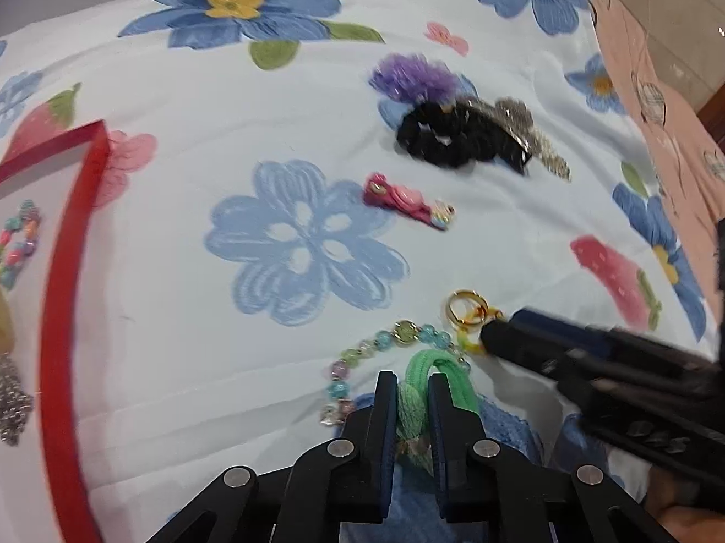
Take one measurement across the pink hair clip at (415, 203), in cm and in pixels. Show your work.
Actual size ≈ 5.9 cm
Edges: (364, 186), (452, 217)
Apparent size = √((452 - 364)² + (217 - 186)²) = 93 px
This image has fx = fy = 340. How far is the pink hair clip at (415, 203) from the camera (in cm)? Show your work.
Depth = focal length × actual size / apparent size = 340 × 5.9 / 93 = 21.6 cm
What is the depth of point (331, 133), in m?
0.215
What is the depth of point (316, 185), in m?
0.191
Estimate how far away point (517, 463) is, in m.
0.071
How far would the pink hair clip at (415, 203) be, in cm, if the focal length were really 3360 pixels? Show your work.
Depth = focal length × actual size / apparent size = 3360 × 5.9 / 93 = 213.2 cm
